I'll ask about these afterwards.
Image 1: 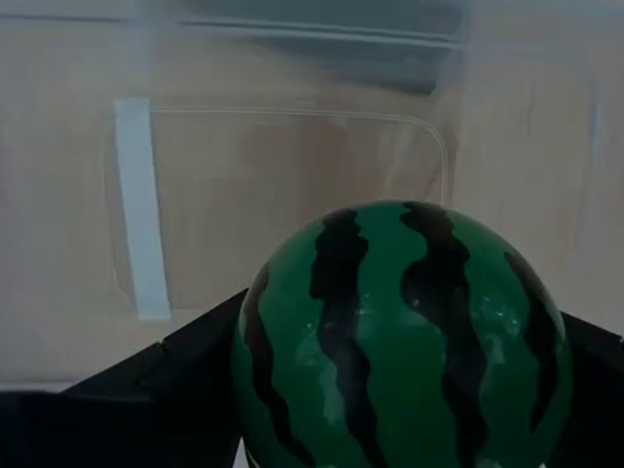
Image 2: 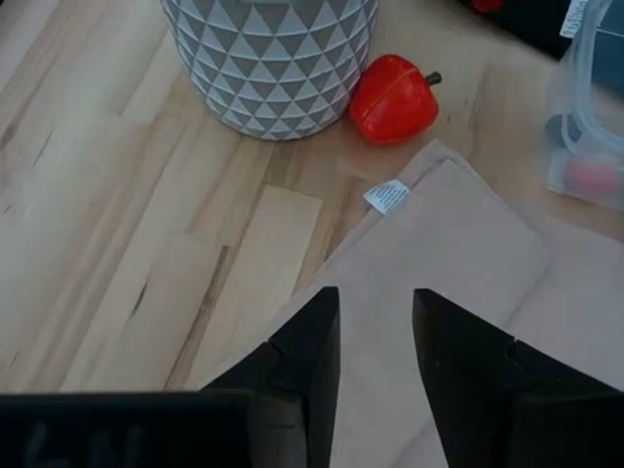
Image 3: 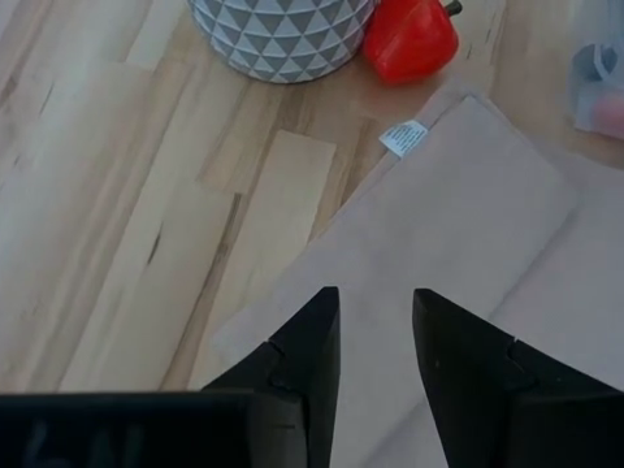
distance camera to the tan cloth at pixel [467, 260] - 25.6 centimeters
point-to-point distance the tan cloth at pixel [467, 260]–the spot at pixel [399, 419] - 10.3 centimeters
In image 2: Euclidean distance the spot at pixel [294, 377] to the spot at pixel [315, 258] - 22.3 centimeters
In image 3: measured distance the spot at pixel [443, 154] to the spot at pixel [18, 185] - 27.8 centimeters
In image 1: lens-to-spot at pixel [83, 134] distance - 15.6 centimeters
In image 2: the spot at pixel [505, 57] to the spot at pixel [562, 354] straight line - 24.1 centimeters
